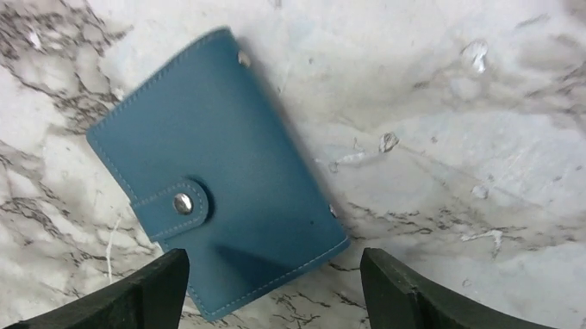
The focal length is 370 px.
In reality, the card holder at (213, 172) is 0.077 m wide.
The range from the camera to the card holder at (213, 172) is 0.155 m.
